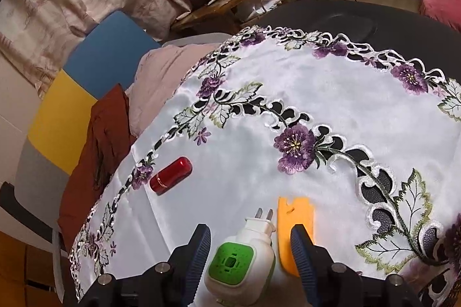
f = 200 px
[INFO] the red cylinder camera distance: 27.1 cm.
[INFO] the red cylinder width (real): 3.0 cm.
